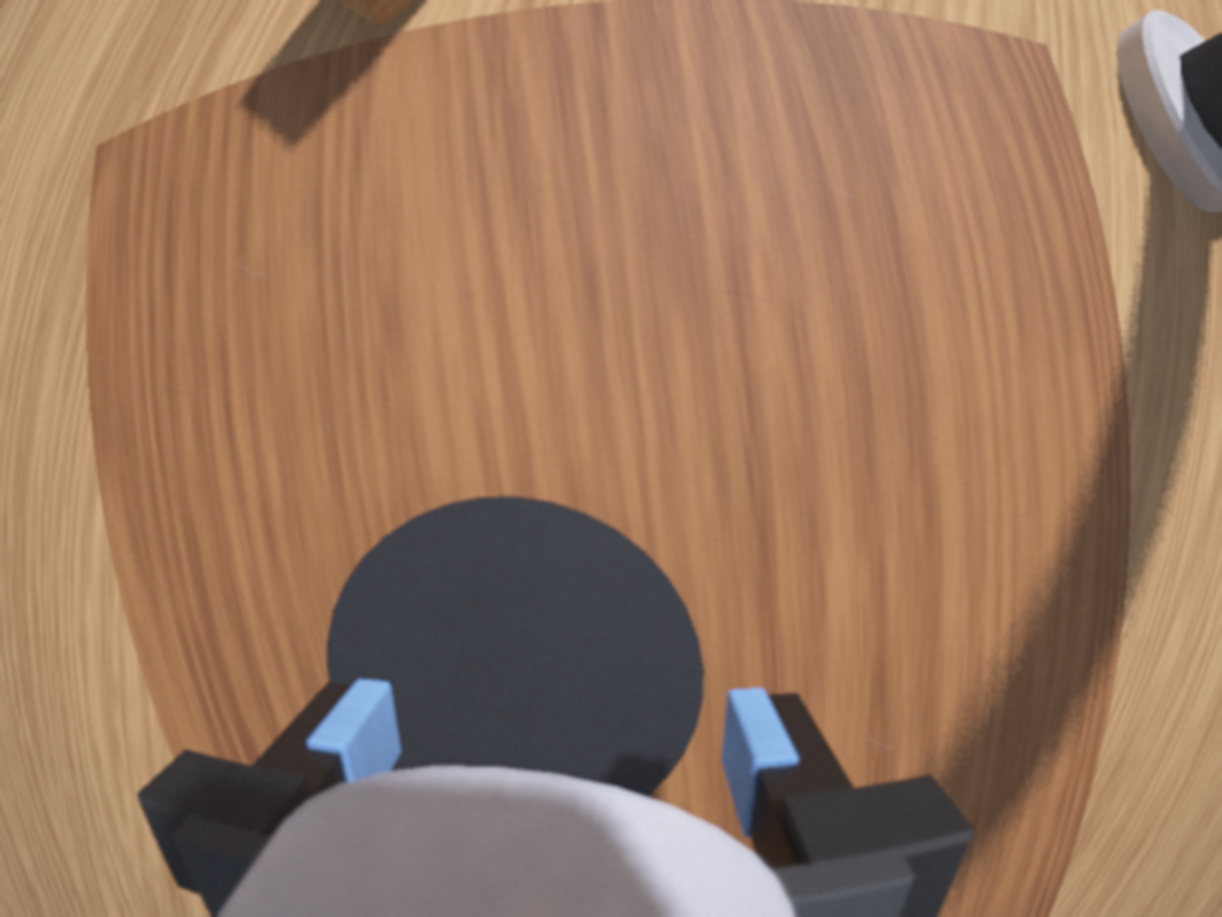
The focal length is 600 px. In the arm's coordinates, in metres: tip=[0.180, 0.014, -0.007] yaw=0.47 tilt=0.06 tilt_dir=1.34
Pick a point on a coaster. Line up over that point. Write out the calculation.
Coaster: at (524, 644)
Going straight down, the gripper lands at: (563, 652)
Offset right in the picture ≈ -0.010 m
Offset up in the picture ≈ 0.003 m
Picture right, in the arm's axes = (cos(yaw), sin(yaw)) = (cos(0.47), sin(0.47)) = (0.892, 0.453)
Picture up, in the arm's axes = (-sin(yaw), cos(yaw)) = (-0.453, 0.892)
Move = offset right · picture right + offset up · picture up = -0.010 · (0.892, 0.453) + 0.003 · (-0.453, 0.892) = (-0.010, -0.002) m
New position = tip + move = (0.180, 0.014) + (-0.010, -0.002) = (0.170, 0.012) m
Length of the move = √((-0.010)² + (-0.002)²) = 0.010 m
Lined up already (within 0.02 m)? 0.010 < 0.02, so yes
